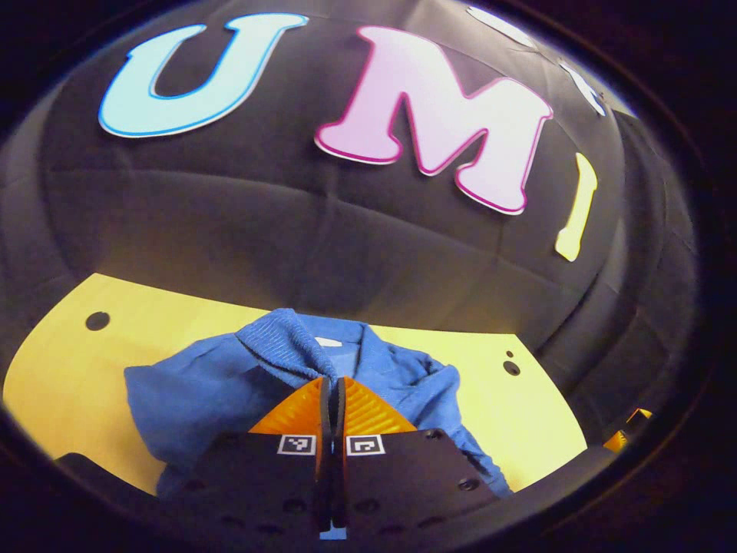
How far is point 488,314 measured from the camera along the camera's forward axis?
1.765 ft

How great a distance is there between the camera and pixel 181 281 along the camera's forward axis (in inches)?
14.03

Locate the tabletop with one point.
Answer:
(71, 369)

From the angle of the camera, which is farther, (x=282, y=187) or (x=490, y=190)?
(x=490, y=190)

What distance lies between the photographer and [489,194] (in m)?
0.366

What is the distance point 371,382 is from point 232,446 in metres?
0.285

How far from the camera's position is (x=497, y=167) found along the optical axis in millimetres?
340

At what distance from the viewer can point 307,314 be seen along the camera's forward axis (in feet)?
1.468

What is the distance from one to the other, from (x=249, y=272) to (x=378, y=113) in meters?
0.352

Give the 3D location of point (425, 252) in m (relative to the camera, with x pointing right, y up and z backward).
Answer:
(0.099, 0.047, -0.411)

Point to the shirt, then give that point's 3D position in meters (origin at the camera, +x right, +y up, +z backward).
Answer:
(201, 384), at (-0.184, -0.140, -0.205)

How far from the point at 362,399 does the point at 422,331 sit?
0.427 m

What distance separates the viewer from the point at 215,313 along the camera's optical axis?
36.3cm

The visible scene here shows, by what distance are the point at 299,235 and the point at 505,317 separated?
541mm

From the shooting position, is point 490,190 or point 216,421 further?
point 490,190

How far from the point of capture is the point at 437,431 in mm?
77

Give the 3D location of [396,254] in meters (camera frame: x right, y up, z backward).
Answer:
(0.047, 0.041, -0.405)

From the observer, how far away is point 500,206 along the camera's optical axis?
380mm

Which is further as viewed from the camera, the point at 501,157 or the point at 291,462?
the point at 501,157
